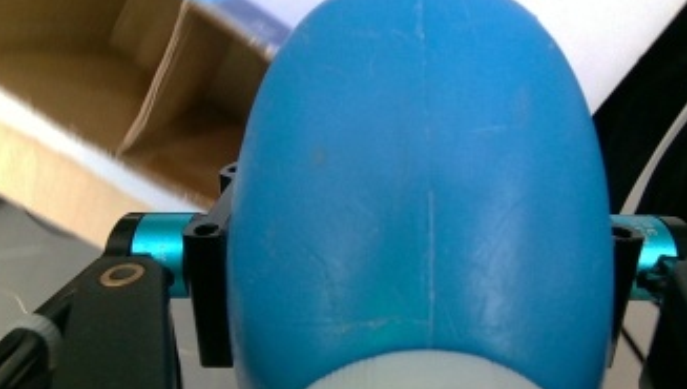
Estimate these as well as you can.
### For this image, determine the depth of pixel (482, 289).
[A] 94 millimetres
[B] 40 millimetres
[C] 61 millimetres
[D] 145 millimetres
[C]

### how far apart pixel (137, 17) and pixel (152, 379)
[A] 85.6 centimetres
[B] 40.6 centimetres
[B]

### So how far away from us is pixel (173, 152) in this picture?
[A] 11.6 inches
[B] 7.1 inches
[A]

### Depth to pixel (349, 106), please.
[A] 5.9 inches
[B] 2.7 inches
[B]

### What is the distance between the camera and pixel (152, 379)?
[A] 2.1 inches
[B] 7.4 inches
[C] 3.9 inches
[A]

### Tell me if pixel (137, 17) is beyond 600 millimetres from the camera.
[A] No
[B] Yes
[A]

